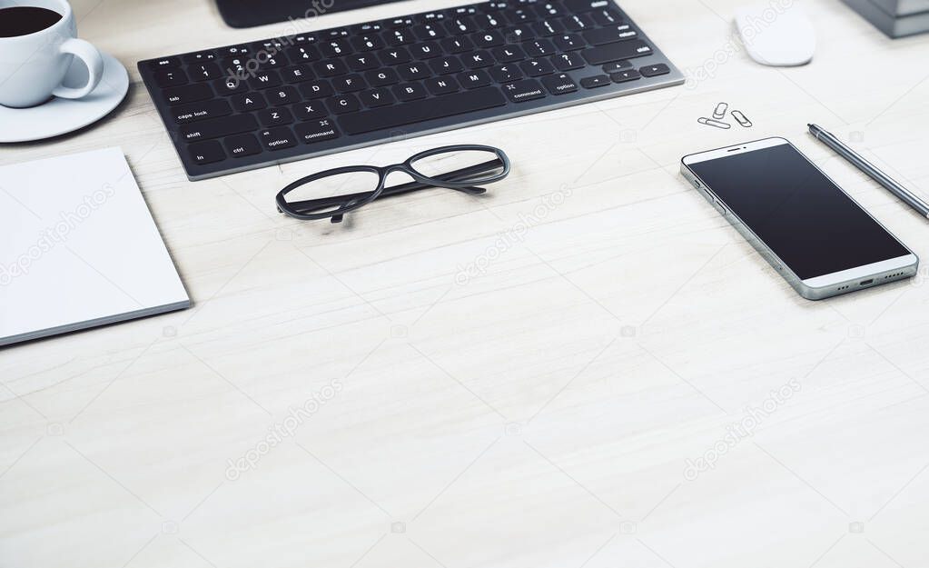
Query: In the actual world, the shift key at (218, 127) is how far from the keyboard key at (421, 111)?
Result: 0.115 m
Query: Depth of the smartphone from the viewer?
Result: 0.737 m
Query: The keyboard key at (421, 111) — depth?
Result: 0.802 m
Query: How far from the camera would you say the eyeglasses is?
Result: 0.767 m
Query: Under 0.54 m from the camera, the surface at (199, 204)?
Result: no
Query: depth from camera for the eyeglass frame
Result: 0.751 m
